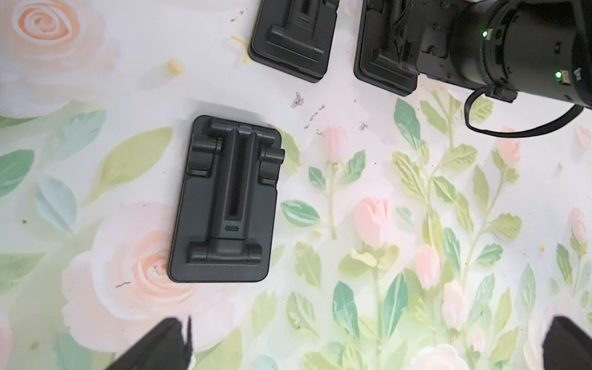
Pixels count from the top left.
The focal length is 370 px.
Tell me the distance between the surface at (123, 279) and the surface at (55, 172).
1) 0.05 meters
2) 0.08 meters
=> 2) 0.08 meters
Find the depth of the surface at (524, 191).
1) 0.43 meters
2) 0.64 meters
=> 1) 0.43 meters
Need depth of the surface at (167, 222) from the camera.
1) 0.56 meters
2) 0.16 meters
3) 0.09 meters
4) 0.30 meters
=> 4) 0.30 meters
